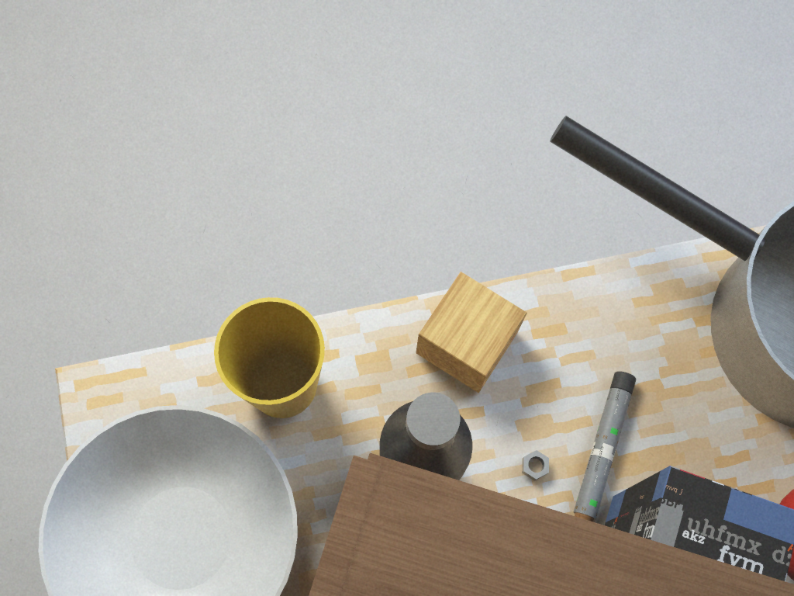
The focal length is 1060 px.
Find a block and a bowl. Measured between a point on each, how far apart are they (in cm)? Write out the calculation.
Block: at (469, 331), depth ≈ 78.9 cm
Bowl: at (169, 511), depth ≈ 80.1 cm
Gap in the image plane ≈ 26.3 cm
Depth gap = 80.1 − 78.9 = 1.2 cm
Distance = √(gap in the image plane² + depth gap²) = √(26.3² + 1.2²) = 26.3 cm
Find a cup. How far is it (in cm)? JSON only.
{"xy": [270, 355], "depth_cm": 83.5}
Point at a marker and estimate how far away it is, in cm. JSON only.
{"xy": [605, 446], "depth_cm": 80.7}
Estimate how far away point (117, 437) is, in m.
0.780
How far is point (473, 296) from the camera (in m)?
0.797
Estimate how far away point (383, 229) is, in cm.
152.4
